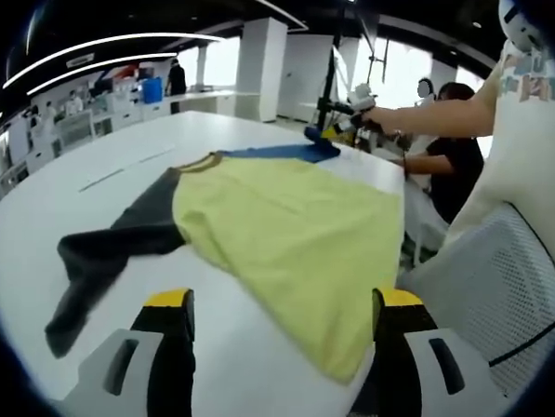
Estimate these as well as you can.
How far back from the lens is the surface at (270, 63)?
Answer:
345.1 centimeters
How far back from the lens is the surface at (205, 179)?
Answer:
34.0 centimeters
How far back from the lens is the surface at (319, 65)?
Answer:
376.6 centimeters
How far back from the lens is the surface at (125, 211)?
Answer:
24.6 centimeters
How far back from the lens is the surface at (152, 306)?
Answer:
7.9 centimeters
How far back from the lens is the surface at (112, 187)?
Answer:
29.8 centimeters
